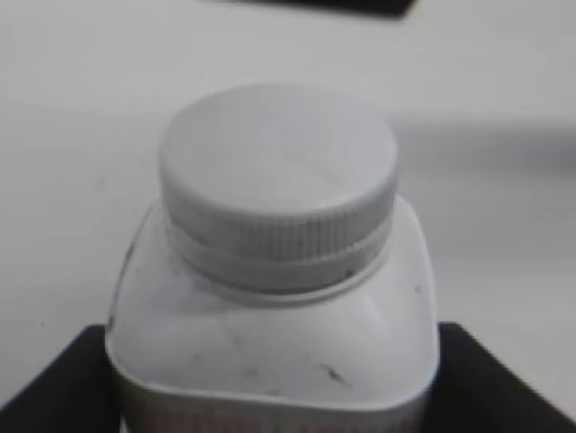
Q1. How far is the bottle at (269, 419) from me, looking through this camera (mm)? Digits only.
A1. 99

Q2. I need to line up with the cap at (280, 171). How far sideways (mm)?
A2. 1 right

